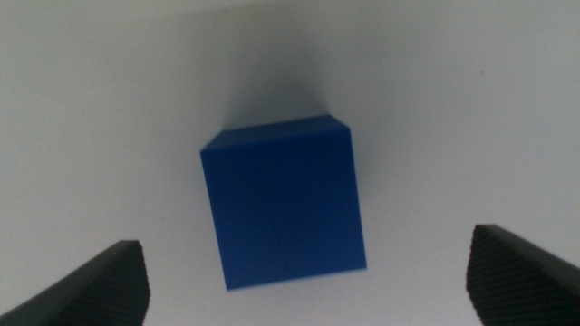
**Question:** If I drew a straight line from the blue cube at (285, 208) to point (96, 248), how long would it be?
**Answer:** approx. 10.6 centimetres

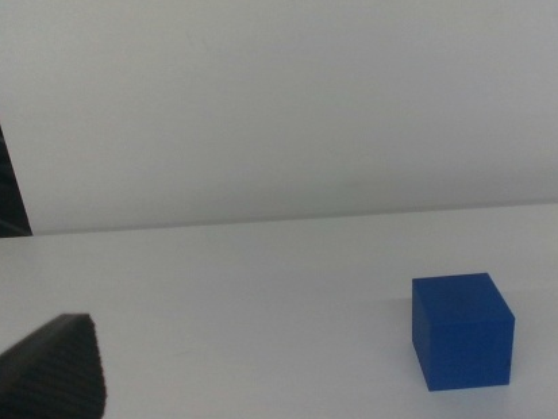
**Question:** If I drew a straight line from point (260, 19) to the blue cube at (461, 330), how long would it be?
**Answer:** approx. 34.3 centimetres

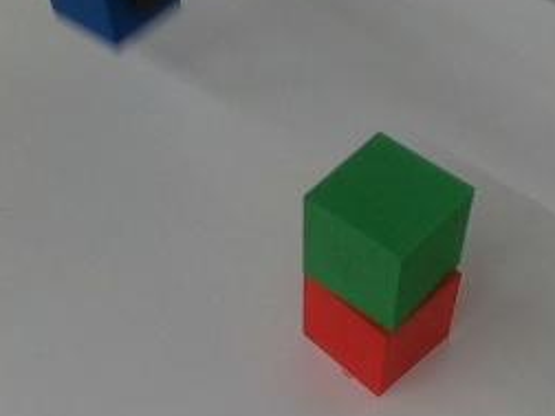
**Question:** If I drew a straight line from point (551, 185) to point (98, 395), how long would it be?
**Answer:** approx. 26.0 centimetres

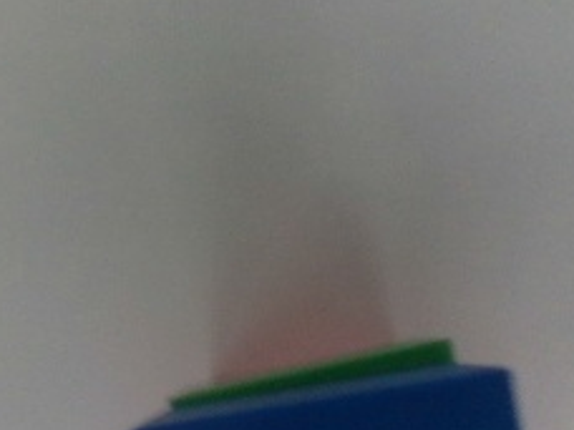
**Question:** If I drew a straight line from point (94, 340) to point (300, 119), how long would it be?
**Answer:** approx. 8.0 centimetres

